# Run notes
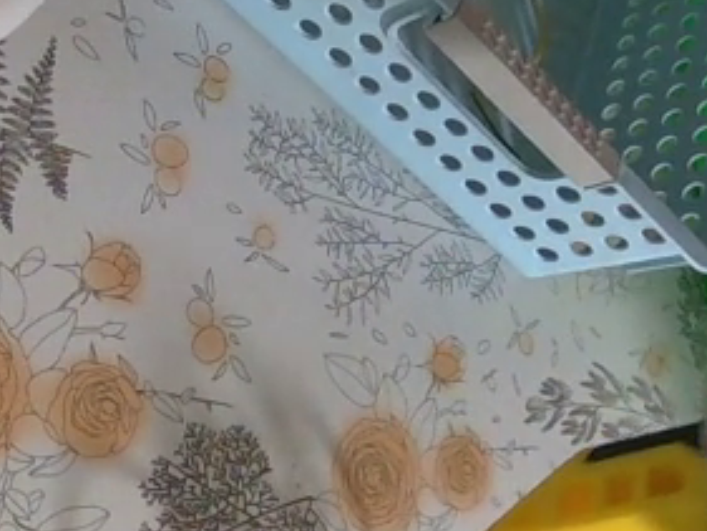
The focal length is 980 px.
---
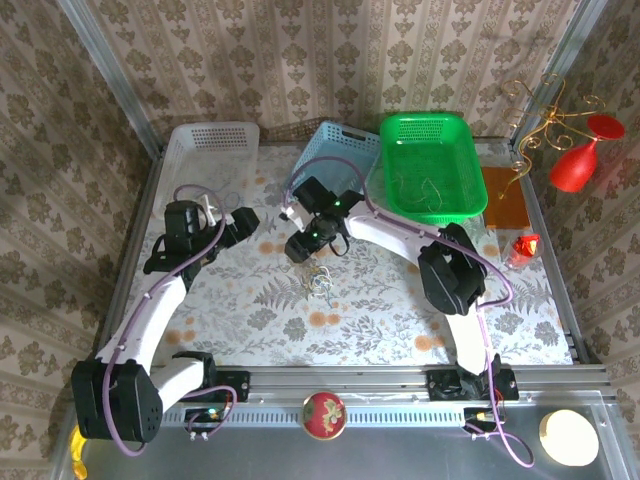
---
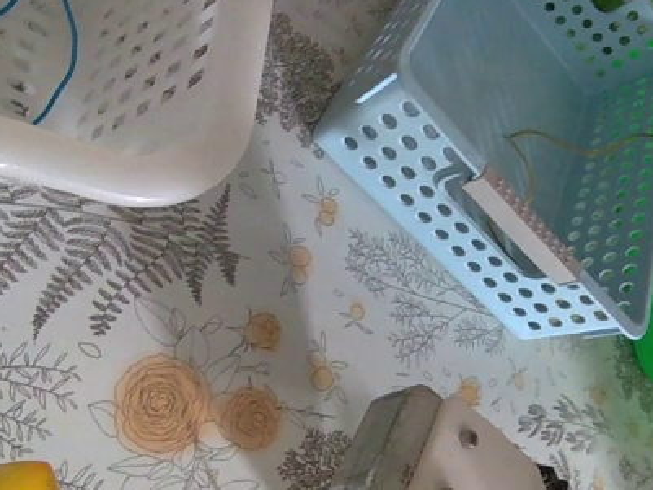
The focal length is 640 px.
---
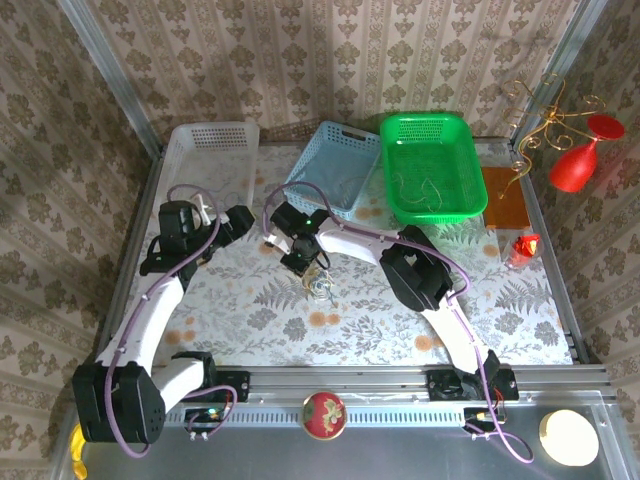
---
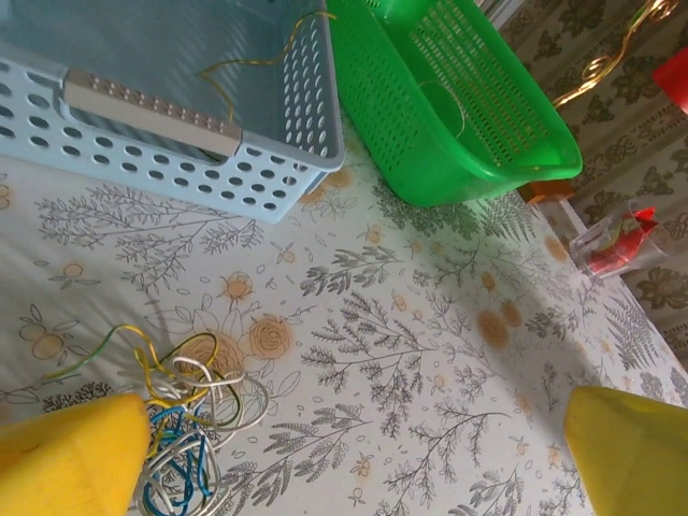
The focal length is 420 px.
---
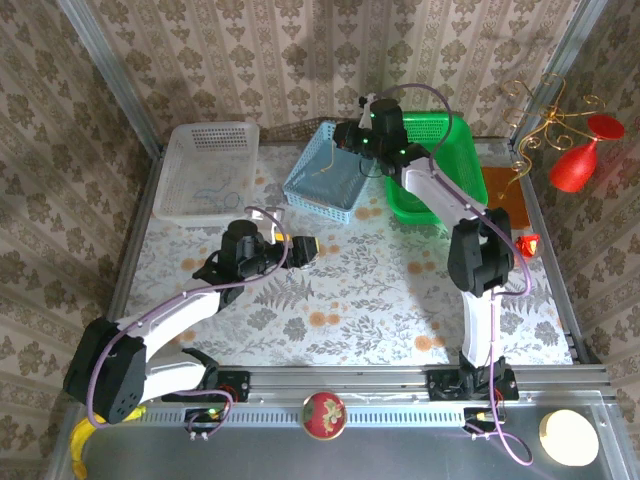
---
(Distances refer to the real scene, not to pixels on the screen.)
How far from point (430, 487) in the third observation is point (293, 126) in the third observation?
roughly 21.8 centimeters
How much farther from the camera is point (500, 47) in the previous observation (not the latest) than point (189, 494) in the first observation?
23.0 centimeters
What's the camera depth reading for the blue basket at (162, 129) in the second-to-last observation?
roughly 20.4 centimeters
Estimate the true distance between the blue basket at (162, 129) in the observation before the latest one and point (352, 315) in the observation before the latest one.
roughly 17.4 centimeters
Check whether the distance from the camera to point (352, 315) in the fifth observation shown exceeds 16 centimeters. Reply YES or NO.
YES
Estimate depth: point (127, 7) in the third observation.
roughly 26.0 centimeters
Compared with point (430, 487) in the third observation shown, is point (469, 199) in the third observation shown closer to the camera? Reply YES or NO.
NO
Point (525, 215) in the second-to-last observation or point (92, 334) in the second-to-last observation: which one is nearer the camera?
point (92, 334) in the second-to-last observation
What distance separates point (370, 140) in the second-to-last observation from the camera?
roughly 40.4 centimeters
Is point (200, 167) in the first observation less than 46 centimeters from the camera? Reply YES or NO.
YES
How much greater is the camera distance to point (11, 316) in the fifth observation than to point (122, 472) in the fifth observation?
roughly 11.1 centimeters
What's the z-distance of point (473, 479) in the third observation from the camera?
roughly 18.1 centimeters
